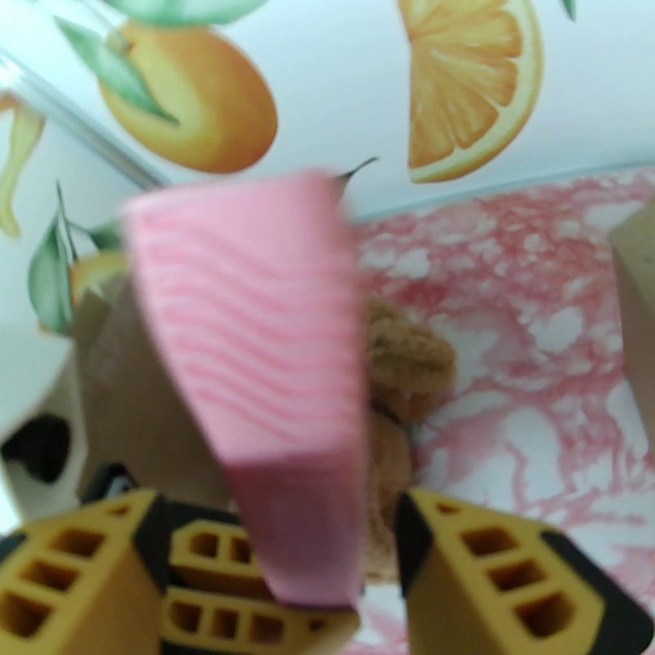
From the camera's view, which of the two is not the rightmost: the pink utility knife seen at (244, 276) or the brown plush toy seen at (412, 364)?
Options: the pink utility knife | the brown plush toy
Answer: the pink utility knife
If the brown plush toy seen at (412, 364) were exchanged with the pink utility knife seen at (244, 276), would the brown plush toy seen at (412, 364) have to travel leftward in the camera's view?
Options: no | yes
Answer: yes
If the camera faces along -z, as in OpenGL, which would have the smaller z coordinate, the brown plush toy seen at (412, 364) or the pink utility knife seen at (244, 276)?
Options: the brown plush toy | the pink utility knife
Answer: the brown plush toy
